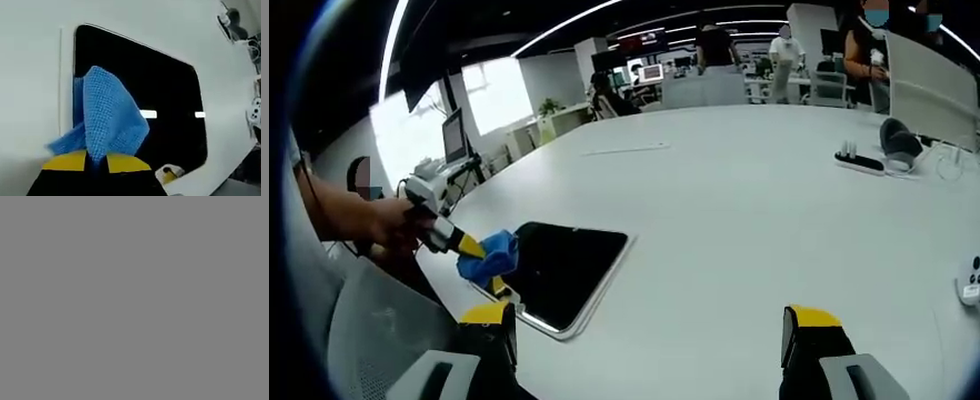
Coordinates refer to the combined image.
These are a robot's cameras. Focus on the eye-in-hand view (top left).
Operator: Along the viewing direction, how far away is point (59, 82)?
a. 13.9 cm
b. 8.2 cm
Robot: a. 13.9 cm
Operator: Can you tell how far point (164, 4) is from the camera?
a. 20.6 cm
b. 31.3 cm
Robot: b. 31.3 cm
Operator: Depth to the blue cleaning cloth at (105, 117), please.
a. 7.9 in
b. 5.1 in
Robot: b. 5.1 in
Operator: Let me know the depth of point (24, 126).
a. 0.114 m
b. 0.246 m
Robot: a. 0.114 m
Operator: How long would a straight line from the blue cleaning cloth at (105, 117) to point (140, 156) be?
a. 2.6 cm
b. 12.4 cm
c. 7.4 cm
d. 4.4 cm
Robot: c. 7.4 cm
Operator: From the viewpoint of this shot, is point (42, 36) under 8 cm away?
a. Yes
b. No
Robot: b. No
